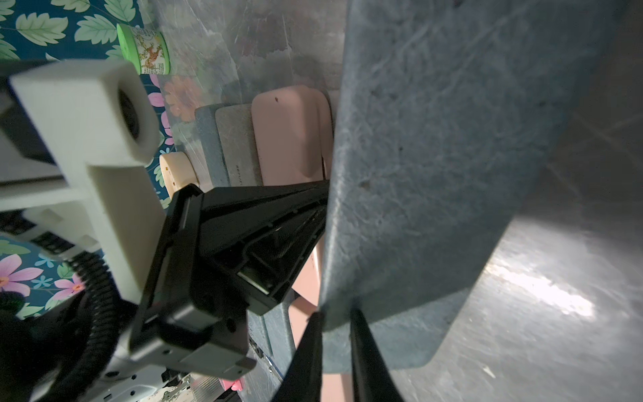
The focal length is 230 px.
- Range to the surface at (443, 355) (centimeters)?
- 14.7 cm
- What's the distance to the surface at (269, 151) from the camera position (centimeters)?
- 17.1 cm
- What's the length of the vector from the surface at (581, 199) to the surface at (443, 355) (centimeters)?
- 11.6 cm
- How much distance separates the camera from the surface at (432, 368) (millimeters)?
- 157 mm
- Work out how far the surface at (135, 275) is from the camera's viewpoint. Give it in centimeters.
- 9.9 cm
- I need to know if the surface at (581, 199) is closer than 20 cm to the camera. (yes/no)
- yes
